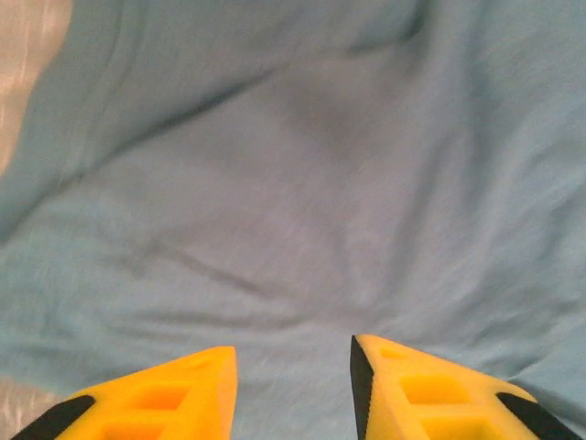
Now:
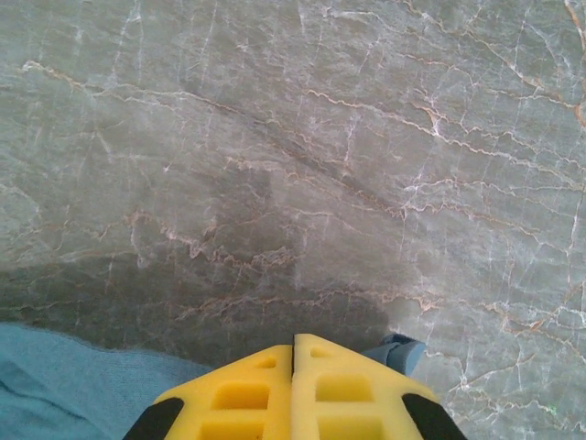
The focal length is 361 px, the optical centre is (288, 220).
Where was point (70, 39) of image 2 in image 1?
out of view
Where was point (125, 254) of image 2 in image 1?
out of view
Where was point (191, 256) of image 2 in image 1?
out of view
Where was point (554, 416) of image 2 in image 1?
out of view
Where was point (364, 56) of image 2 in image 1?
out of view
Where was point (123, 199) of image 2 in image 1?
out of view
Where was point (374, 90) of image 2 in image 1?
out of view
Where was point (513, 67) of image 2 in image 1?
out of view
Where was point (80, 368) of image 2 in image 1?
out of view
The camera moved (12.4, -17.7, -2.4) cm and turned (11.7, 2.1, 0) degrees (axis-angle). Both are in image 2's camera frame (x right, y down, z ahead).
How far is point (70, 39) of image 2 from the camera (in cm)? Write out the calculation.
Same point in image 1: out of view, so can't triangulate
Depth by eye ≈ 15.8 cm
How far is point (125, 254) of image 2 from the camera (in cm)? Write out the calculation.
Same point in image 1: out of view, so can't triangulate
Depth by eye ≈ 16.9 cm
